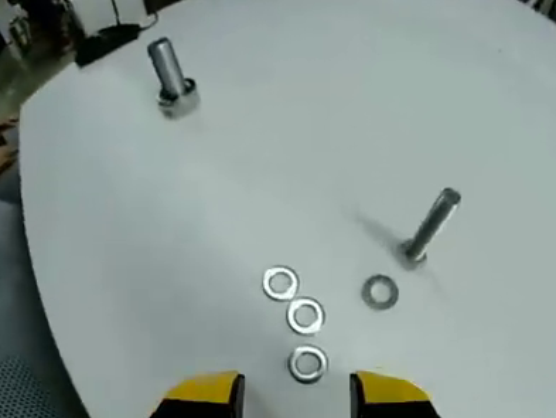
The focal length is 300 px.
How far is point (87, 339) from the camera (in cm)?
14.8
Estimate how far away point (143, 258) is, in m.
0.169
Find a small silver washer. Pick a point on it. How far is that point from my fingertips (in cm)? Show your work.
Where the fingertips would meet: pixel (308, 363), depth ~ 12.8 cm
Small silver washer: pixel (306, 350), depth ~ 14.0 cm
Ahead = object depth - fingertip depth = 14.0 - 12.8 = 1.2 cm
Right of the fingertips ~ 0.0 cm
Down from the fingertips ~ -0.2 cm
Straight-line distance = sqrt(ahead**2 + right**2 + down**2) = sqrt(1.2**2 + 0.0**2 + (-0.2)**2) = 1.2 cm
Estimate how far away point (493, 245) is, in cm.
15.3
